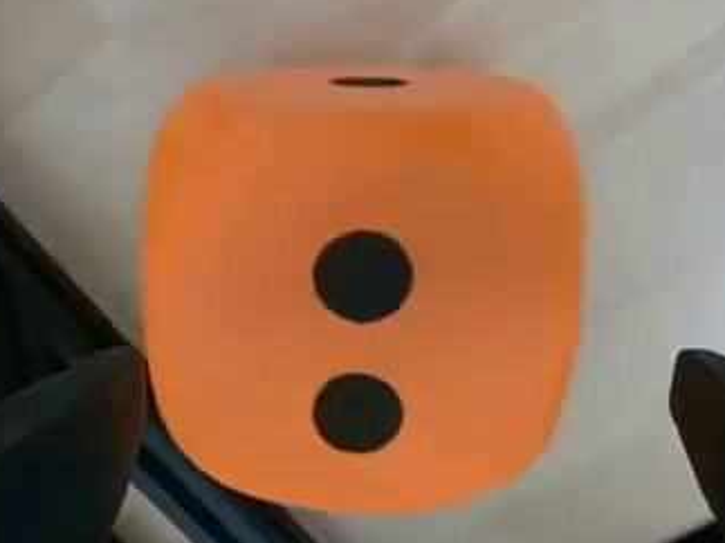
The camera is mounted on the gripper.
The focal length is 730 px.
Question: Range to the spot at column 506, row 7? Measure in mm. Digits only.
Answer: 210

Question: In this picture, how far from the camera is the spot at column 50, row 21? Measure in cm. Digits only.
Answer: 18.9

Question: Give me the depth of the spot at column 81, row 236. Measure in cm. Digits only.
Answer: 21.7

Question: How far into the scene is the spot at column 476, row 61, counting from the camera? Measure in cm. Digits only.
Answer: 21.5

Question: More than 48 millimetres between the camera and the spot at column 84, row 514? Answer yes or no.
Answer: yes

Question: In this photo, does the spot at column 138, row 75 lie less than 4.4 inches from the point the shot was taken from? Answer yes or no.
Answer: no

